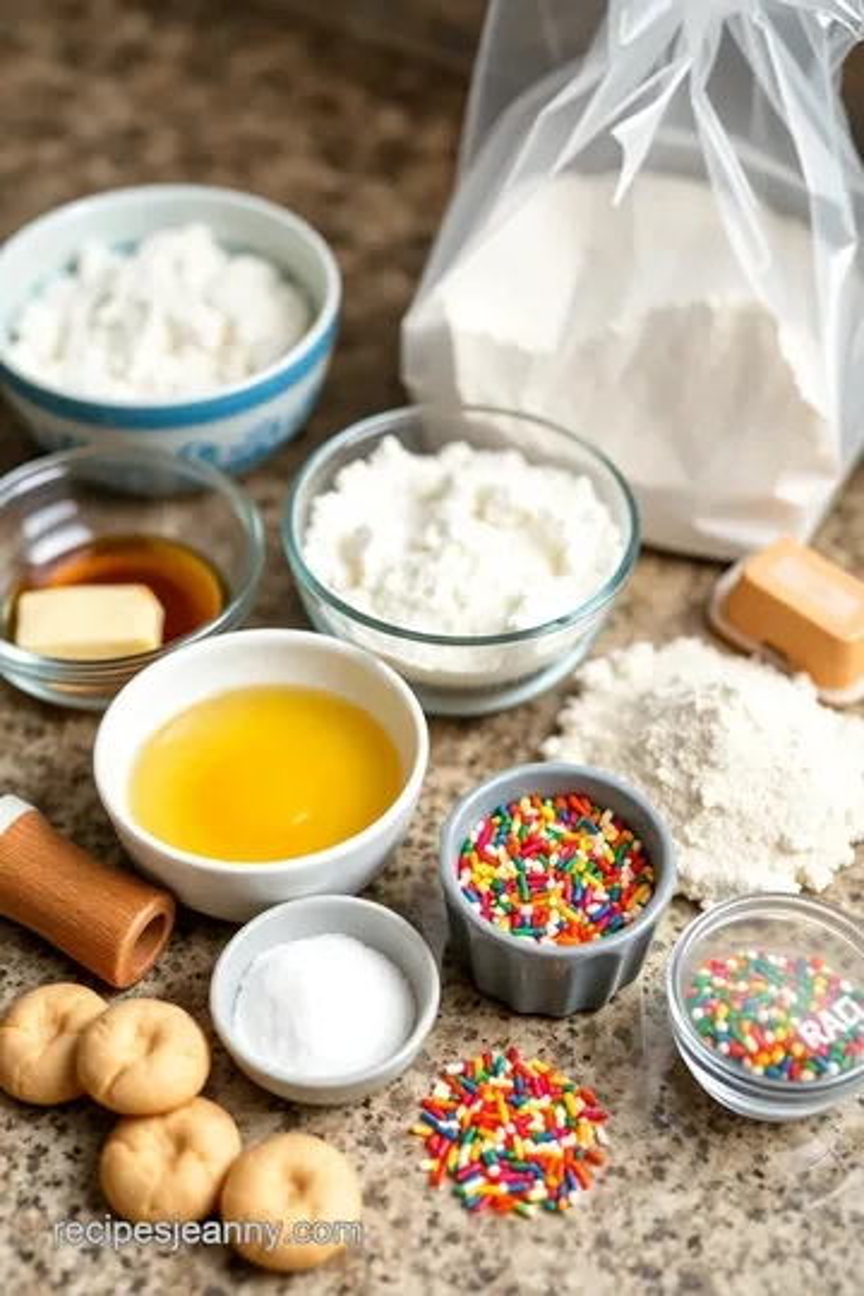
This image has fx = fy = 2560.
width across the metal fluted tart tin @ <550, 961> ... 76 millimeters
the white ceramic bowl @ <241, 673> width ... 121 millimeters
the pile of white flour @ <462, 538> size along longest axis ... 121 millimeters
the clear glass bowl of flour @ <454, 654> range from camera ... 955 millimeters
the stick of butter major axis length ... 57 millimeters
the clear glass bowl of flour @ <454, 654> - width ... 122 millimeters
